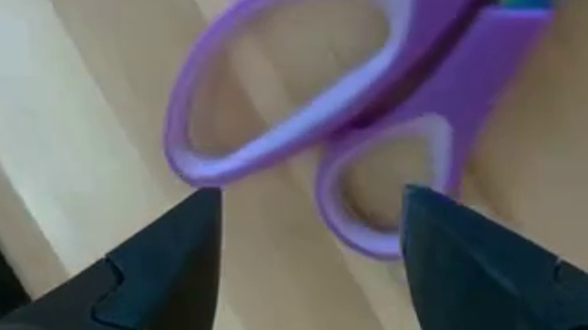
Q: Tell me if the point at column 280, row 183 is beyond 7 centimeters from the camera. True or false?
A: True.
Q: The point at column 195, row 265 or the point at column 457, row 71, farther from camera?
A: The point at column 457, row 71.
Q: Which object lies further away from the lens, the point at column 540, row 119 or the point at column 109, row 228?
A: The point at column 109, row 228.
